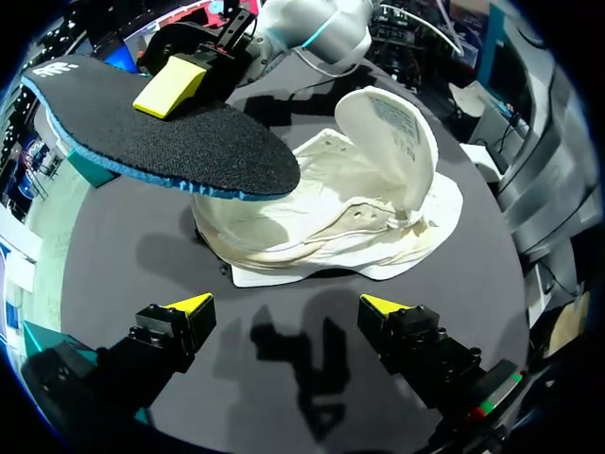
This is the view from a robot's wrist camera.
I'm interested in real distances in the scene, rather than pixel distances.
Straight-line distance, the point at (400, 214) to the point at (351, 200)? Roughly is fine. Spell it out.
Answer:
Forty-six millimetres
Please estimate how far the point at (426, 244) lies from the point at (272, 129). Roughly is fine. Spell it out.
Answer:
Three hundred five millimetres
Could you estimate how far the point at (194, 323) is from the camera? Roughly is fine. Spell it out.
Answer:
Seventy-three millimetres
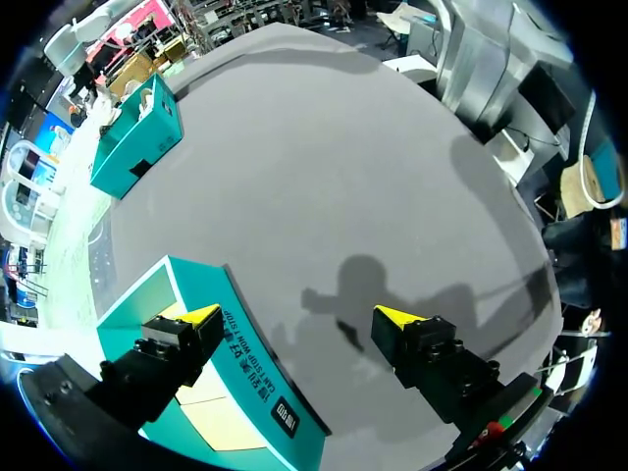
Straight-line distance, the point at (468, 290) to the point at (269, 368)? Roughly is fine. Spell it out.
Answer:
Three hundred fifty-two millimetres
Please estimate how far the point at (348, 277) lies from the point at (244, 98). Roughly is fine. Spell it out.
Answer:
Five hundred eleven millimetres
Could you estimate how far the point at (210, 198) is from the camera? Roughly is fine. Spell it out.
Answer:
Three hundred eighty-seven millimetres
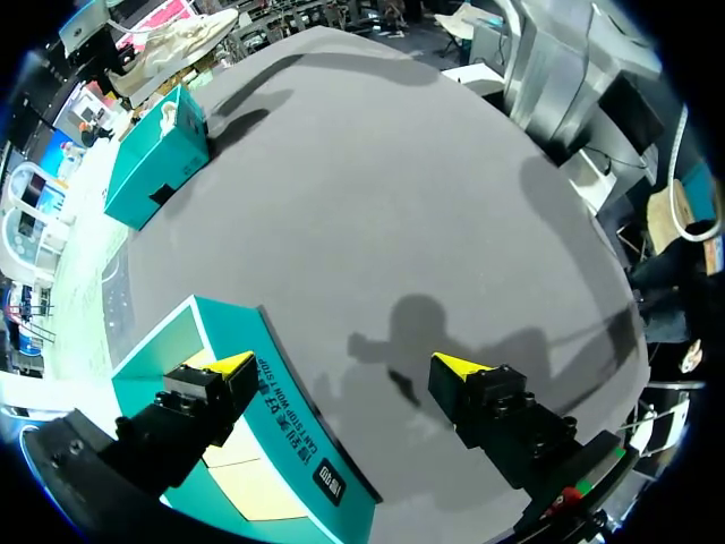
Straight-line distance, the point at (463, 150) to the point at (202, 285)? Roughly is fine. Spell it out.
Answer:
Five hundred thirty-two millimetres
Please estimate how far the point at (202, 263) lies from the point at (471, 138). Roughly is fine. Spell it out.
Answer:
Five hundred fifty-eight millimetres
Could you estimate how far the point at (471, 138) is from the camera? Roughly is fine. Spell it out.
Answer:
Three hundred sixty-one millimetres
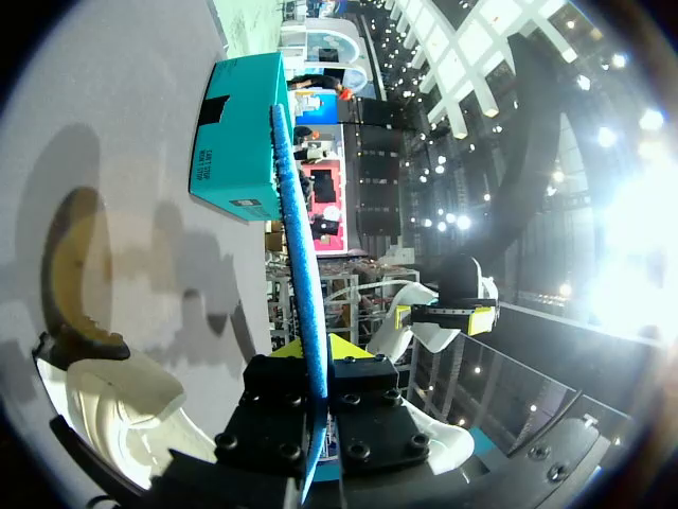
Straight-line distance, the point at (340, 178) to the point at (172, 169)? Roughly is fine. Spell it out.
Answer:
Six thousand seven hundred twenty-nine millimetres
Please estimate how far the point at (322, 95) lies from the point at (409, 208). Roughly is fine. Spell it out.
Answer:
Four thousand seven hundred fifty-two millimetres
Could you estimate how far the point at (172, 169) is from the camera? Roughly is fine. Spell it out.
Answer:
Two hundred forty-one millimetres
